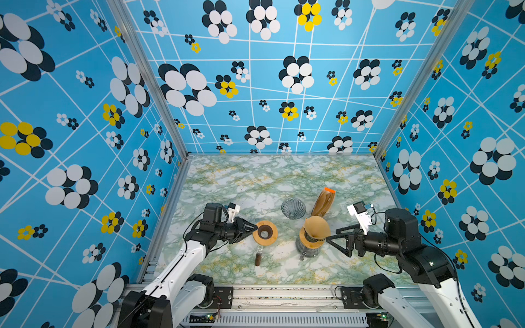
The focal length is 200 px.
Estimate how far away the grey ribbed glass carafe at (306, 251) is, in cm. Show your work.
Edge pixels: (295, 247), (317, 255)
Physical span ≈ 9.4 cm
Span in pixels = √((317 - 295)² + (255 - 247)²) = 23 px
Distance from the camera = focal length · physical span / span in pixels = 200 · 9.4 / 23 = 81.7 cm
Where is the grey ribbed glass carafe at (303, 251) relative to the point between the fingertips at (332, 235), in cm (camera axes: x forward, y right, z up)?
14.8, -6.5, -11.1
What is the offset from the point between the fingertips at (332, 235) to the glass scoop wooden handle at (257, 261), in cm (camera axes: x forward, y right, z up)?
14.8, -24.7, -15.1
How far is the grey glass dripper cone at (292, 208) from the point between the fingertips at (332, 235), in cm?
31.9
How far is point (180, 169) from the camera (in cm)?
122.2
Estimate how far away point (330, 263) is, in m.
0.832
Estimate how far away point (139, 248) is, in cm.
86.2
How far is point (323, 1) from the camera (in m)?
0.715
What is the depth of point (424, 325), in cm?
52.8
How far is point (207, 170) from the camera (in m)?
1.152
